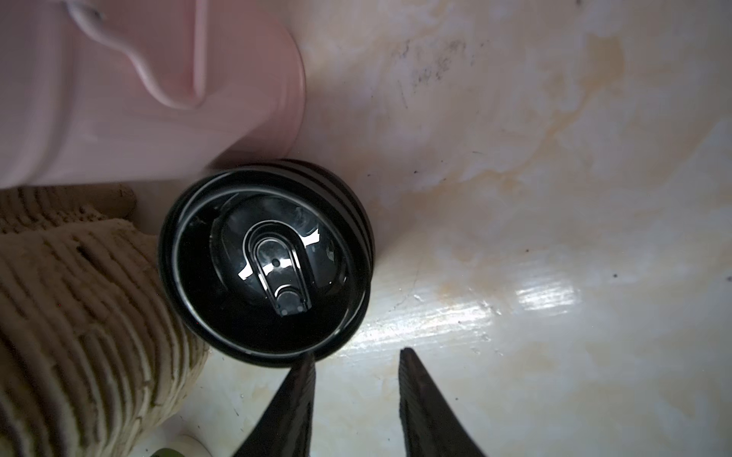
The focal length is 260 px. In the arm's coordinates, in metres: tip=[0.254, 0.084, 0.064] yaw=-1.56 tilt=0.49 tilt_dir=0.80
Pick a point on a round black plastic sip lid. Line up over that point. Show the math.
Round black plastic sip lid: at (265, 251)
Where the gripper would land: (387, 298)
Gap right in the image ≈ -0.051 m
Gap up in the image ≈ 0.032 m
Image right, in the arm's axes = (cos(yaw), sin(yaw)) = (cos(-1.56), sin(-1.56)) = (0.011, -1.000)
Image up, in the arm's axes = (-sin(yaw), cos(yaw)) = (1.000, 0.011)
Move = gap right × image right + gap up × image up = -0.051 × (0.011, -1.000) + 0.032 × (1.000, 0.011) = (0.031, 0.051) m
Target = tip + move = (0.254, 0.084) + (0.031, 0.051) = (0.285, 0.135) m
Distance to move = √(0.031² + 0.051²) = 0.060 m
Lined up before the move (within 0.02 m)? 0.060 ≥ 0.02, so no
